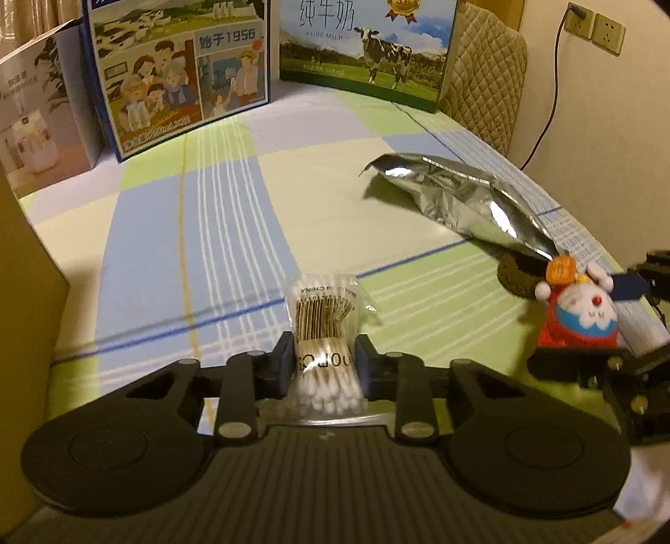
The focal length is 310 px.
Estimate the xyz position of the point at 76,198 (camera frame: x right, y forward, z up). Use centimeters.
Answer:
(-26.5, 24.4, 6.9)

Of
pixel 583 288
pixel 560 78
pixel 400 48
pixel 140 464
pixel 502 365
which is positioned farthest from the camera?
pixel 560 78

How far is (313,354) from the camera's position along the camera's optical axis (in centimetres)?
13.0

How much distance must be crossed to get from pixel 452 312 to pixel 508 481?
0.512 ft

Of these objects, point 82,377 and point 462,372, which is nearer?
point 462,372

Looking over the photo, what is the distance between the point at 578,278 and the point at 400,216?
0.147 meters

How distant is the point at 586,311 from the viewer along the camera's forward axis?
4.26 inches

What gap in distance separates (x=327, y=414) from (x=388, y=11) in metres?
0.461

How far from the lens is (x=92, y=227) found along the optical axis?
21.8 centimetres

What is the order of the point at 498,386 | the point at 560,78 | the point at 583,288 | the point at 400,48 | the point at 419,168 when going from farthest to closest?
the point at 560,78 → the point at 400,48 → the point at 419,168 → the point at 583,288 → the point at 498,386

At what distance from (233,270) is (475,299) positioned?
0.164m

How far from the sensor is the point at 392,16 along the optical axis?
32.1 centimetres

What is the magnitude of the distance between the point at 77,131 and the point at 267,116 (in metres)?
0.237

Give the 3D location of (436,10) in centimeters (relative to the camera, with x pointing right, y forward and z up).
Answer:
(14.3, 28.9, 33.2)

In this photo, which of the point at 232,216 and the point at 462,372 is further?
the point at 232,216

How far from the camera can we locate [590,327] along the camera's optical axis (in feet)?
0.338

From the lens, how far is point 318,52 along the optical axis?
0.406 meters

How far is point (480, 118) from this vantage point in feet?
2.149

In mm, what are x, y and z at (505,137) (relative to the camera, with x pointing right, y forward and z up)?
(498, 724, 354)

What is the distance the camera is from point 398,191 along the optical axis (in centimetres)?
26.8

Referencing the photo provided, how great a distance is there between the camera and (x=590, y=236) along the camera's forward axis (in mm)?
252

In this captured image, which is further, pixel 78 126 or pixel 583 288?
pixel 78 126

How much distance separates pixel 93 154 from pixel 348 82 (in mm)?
376
